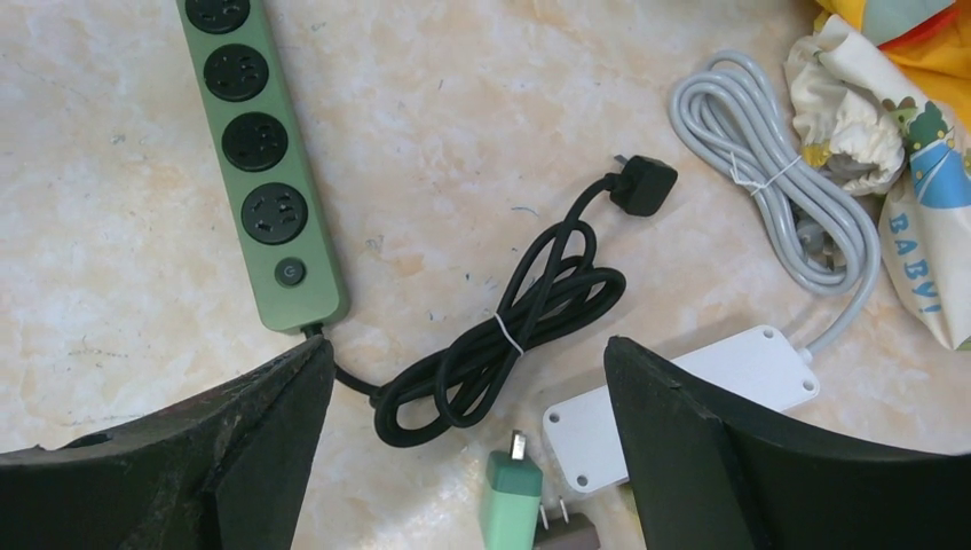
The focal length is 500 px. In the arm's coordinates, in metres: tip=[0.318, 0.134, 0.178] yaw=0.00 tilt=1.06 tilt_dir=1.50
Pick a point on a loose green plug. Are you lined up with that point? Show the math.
Loose green plug: at (511, 500)
Going straight down, the gripper lands at: (447, 357)
Offset right in the image ≈ 0.035 m
Offset up in the image ≈ -0.074 m
Image right, in the arm's axes = (cos(yaw), sin(yaw)) = (cos(0.00), sin(0.00)) = (1.000, 0.000)
Image up, in the arm's axes = (-sin(yaw), cos(yaw)) = (0.000, 1.000)
Move = offset right × image right + offset up × image up = 0.035 × (1.000, 0.000) + (-0.074) × (0.000, 1.000) = (0.035, -0.074) m
Goal = tip + move = (0.318, 0.134) + (0.035, -0.074) = (0.353, 0.060) m
Length of the move = √(0.035² + (-0.074)²) = 0.082 m
Lined up (within 0.02 m)? 0.082 ≥ 0.02, so no
